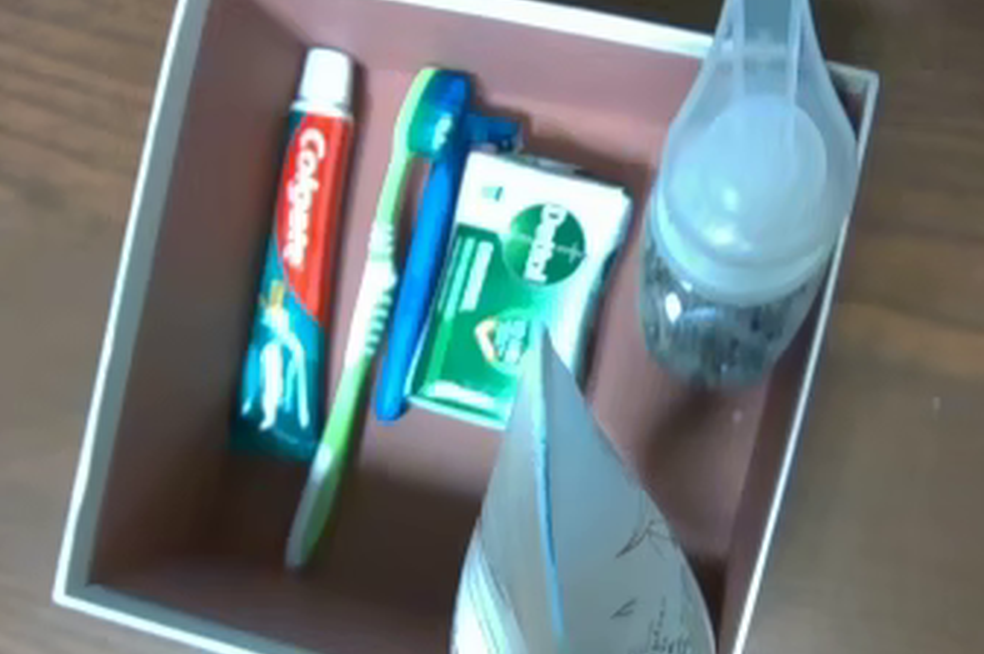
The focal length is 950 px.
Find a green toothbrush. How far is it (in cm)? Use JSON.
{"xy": [421, 115], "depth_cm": 31.8}
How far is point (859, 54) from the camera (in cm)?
32.5
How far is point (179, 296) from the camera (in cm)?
29.4
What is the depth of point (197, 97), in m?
0.28
